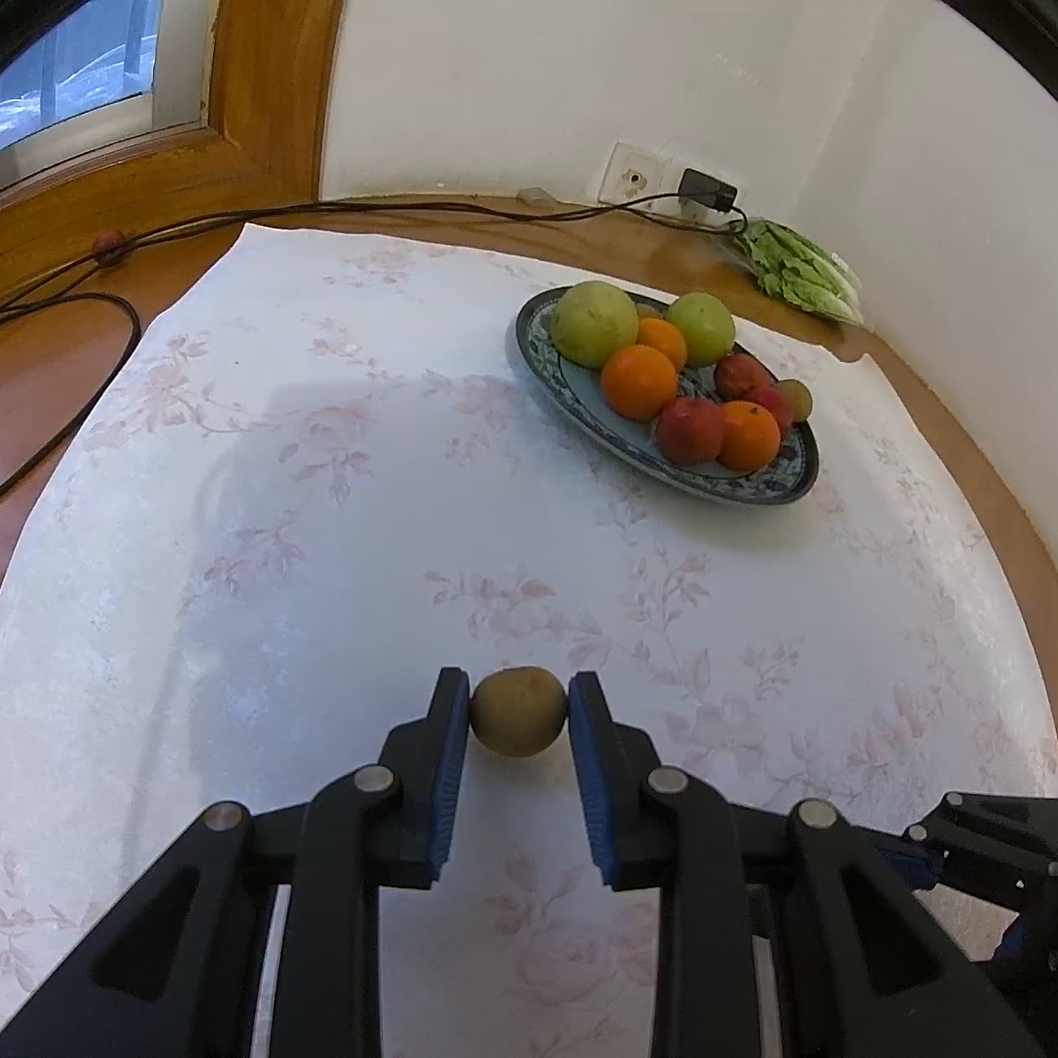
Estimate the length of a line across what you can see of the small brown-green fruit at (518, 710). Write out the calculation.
Physical size ≈ 2.2 cm
Endpoints: (518, 666), (518, 758)
Apparent size = 758 − 666 = 92 px
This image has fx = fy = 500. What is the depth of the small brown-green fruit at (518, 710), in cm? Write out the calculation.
Depth = focal length × physical size ÷ apparent size = 500 × 2.2 ÷ 92 = 12.0 cm
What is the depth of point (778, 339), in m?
0.37
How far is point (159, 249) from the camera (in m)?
0.26
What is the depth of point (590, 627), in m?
0.16
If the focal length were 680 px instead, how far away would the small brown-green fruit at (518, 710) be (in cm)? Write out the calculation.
Depth = focal length × physical size ÷ apparent size = 680 × 2.2 ÷ 92 = 16.3 cm
